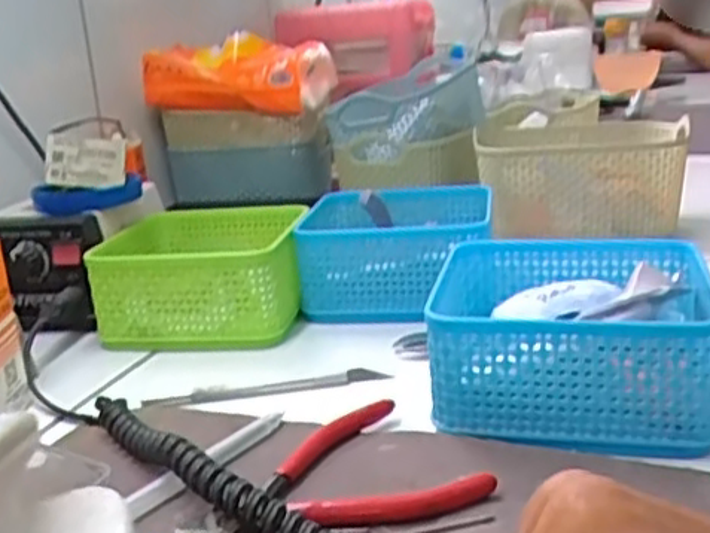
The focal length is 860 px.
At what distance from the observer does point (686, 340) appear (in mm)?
362

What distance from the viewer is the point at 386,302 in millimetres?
560

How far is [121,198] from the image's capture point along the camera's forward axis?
610 millimetres

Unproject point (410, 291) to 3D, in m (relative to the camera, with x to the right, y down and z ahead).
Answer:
(0.036, 0.016, 0.557)

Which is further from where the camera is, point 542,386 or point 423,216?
point 423,216

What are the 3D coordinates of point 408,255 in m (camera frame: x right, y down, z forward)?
(0.034, -0.007, 0.550)

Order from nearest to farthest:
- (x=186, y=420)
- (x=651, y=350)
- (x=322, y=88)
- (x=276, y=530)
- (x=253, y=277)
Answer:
1. (x=276, y=530)
2. (x=651, y=350)
3. (x=186, y=420)
4. (x=253, y=277)
5. (x=322, y=88)

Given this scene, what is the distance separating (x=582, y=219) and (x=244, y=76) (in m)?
0.319

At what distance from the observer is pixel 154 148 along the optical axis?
836 millimetres

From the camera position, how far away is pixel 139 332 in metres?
0.545

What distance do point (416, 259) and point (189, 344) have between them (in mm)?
154

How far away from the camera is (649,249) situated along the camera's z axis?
485 mm

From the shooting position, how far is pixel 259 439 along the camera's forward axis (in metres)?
0.419

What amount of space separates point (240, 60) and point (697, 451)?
538 mm

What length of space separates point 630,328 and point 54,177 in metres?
0.397

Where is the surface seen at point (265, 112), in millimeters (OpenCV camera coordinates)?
(-84, -145, 803)

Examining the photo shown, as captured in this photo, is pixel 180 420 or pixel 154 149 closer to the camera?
pixel 180 420

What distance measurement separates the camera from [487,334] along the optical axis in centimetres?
38.5

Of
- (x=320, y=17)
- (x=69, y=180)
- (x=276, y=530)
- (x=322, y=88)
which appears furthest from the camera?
(x=320, y=17)

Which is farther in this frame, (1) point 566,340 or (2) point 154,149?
(2) point 154,149

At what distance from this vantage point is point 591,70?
162.3 centimetres

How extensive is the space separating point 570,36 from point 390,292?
43.44 inches

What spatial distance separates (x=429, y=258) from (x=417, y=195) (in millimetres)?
114
